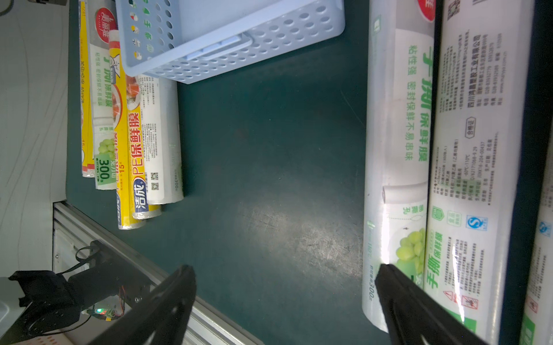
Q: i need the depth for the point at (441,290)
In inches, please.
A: 5.8 inches.
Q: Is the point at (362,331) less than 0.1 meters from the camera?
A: No.
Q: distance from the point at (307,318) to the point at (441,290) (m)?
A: 0.158 meters.
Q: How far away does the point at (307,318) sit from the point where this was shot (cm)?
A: 24.3 centimeters.
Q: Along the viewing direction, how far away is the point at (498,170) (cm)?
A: 13.2 centimeters.
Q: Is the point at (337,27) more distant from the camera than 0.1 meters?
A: Yes.
